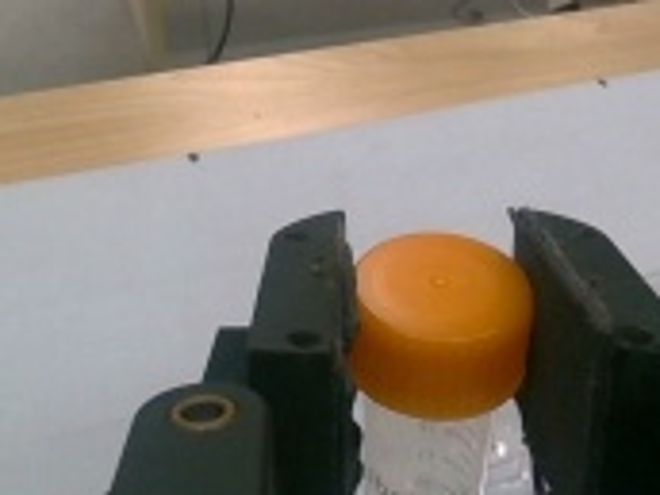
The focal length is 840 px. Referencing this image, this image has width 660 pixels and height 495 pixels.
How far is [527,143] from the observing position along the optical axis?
0.363m

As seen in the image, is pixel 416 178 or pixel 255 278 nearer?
pixel 255 278

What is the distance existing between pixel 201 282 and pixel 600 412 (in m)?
0.227

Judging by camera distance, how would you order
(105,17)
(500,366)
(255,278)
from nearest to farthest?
(500,366) < (255,278) < (105,17)

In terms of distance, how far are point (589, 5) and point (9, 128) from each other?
1.871 meters

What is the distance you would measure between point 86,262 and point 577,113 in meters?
0.226

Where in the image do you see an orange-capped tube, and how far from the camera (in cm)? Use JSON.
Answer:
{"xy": [431, 447], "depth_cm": 9.8}

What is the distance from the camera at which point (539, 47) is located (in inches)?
18.50

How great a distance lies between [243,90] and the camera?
1.401 feet

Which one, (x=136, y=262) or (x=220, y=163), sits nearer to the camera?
(x=136, y=262)

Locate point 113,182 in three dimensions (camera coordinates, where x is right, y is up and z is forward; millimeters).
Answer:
(-86, 26, 335)

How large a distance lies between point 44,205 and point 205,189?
0.203 feet

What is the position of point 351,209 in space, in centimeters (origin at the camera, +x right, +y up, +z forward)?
(0.8, 1.5, 32.6)

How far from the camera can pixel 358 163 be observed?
13.74 inches

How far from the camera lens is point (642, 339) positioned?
7.9 centimetres

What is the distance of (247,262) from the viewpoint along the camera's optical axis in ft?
0.992

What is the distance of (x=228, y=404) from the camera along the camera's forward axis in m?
0.074

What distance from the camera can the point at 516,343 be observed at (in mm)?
96
